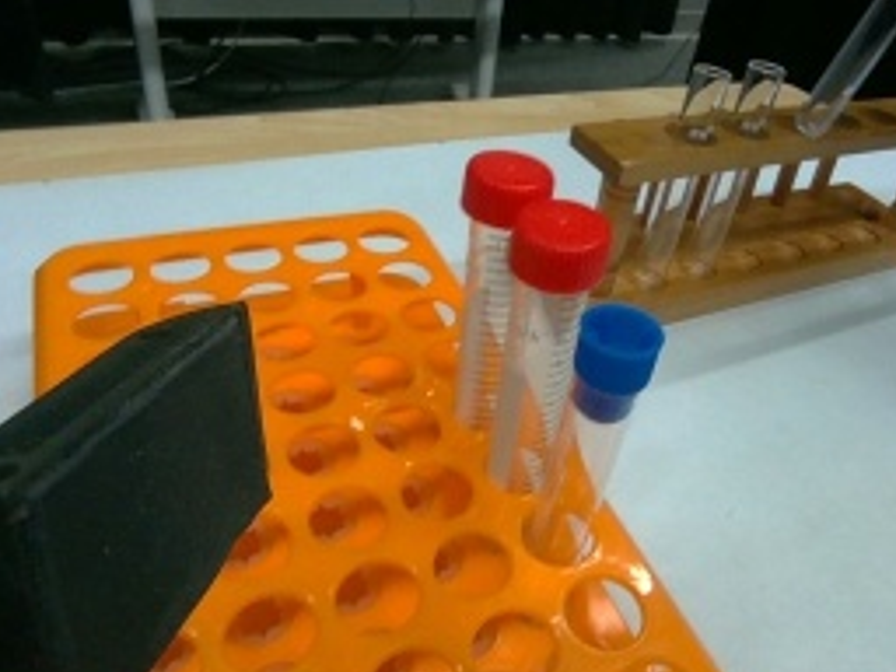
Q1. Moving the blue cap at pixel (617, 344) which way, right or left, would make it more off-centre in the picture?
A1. right

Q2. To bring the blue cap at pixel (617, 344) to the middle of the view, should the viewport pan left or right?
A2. right

